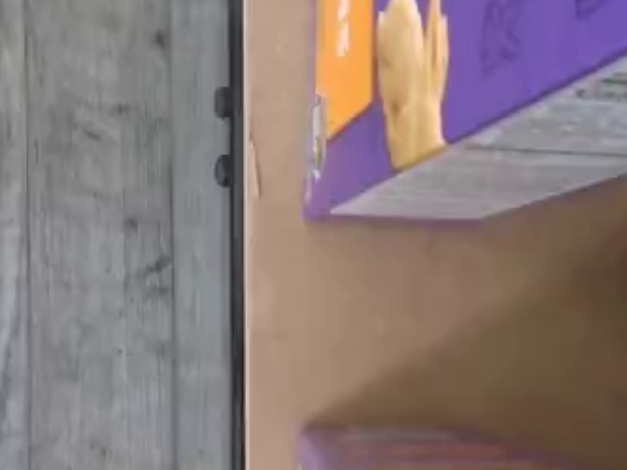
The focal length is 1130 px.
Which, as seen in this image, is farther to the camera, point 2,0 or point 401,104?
point 2,0

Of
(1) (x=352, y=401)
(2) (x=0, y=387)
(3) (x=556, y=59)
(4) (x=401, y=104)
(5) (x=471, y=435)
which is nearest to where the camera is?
(3) (x=556, y=59)

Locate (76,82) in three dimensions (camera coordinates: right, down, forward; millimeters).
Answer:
(-78, -50, 377)

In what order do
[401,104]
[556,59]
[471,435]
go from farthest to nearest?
[471,435] → [401,104] → [556,59]

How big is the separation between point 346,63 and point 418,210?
0.144ft

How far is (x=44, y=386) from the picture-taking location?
1.202 feet

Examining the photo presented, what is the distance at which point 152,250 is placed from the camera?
14.85 inches

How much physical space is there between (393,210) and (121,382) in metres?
0.133

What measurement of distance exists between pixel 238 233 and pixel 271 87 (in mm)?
42

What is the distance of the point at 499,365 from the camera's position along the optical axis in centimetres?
32.4

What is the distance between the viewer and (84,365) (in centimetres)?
37.0

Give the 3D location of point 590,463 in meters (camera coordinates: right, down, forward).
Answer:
(0.079, 0.065, 0.325)

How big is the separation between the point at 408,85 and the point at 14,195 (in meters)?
0.196

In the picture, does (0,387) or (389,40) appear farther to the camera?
(0,387)

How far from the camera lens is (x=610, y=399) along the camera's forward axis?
328 millimetres

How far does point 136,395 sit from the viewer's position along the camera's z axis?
1.221 feet

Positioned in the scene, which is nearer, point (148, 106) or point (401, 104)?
point (401, 104)

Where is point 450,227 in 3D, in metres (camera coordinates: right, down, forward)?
(0.039, -0.002, 0.325)

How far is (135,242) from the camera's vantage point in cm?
37.6

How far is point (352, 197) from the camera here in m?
0.264

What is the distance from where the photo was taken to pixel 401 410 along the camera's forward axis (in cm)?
31.8

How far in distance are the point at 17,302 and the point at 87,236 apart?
3.1 cm

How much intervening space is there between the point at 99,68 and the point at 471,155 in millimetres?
208
